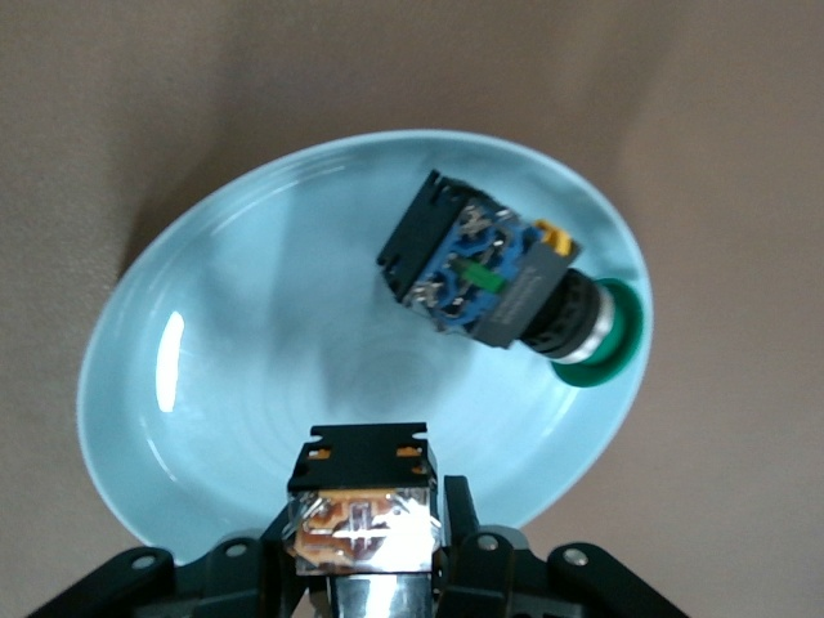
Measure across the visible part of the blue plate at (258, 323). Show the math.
True size ~ 16.4 cm
Opposite edges: (82, 369), (651, 308)
Size in the image = sqrt((651 - 82)**2 + (369 - 308)**2) = 572 px
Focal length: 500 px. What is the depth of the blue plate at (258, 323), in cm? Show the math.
Depth = focal length * true size / size in the image = 500 * 16.4 / 572 = 14.3 cm
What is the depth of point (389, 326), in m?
0.164
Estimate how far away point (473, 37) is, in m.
0.127
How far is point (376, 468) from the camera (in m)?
0.117
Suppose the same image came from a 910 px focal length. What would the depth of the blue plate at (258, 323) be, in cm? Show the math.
Depth = focal length * true size / size in the image = 910 * 16.4 / 572 = 26.1 cm
